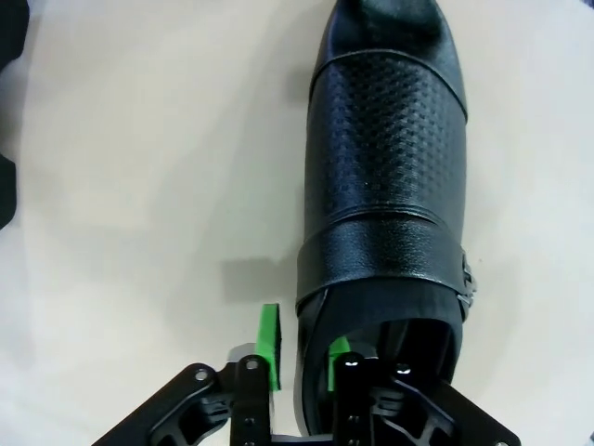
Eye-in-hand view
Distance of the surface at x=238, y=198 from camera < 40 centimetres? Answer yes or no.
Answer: yes
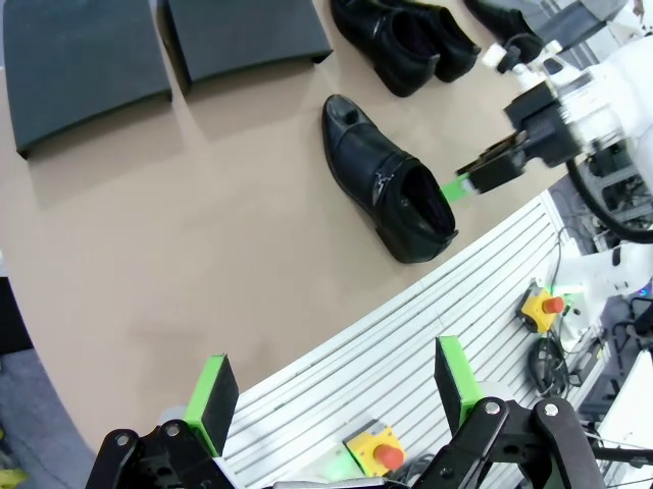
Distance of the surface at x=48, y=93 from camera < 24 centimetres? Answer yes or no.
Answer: no
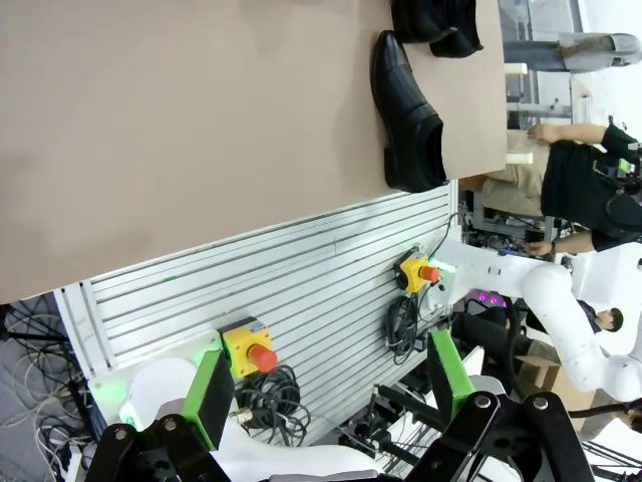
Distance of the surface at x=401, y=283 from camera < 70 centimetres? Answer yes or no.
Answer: no
